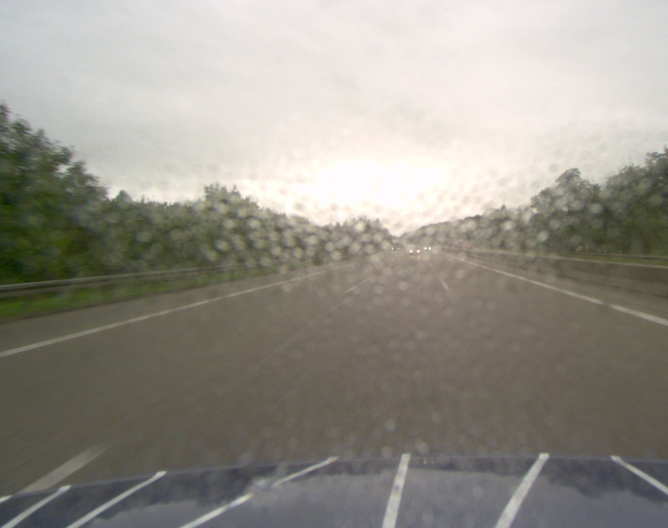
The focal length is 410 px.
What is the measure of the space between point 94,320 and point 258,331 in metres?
5.03

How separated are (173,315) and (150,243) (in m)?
14.9

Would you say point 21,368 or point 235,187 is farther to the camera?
point 235,187

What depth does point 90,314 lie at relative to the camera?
12703mm

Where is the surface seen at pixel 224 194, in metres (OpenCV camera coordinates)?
(-8.73, -5.86, 36.60)

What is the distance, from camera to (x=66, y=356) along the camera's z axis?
7633 mm

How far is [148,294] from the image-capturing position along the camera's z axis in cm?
1635

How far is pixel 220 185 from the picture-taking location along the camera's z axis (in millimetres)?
36413

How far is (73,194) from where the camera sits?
2460cm

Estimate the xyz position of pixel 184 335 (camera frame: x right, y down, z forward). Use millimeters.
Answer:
(-2819, 1408, 8850)

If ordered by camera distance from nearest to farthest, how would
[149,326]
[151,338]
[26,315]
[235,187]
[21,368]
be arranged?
[21,368] → [151,338] → [149,326] → [26,315] → [235,187]

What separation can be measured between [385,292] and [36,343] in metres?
9.43

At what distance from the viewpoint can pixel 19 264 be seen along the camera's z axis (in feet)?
61.5

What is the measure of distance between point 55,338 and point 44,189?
41.0ft

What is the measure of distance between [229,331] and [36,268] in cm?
1275

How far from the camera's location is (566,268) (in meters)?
17.3

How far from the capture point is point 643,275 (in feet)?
35.9

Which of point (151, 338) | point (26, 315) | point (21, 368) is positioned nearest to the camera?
point (21, 368)

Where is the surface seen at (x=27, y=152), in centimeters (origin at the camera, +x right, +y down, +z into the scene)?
(-1375, -519, 2169)

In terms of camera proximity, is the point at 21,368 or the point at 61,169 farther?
the point at 61,169

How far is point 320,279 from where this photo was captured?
21996 mm

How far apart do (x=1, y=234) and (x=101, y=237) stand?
6.61m
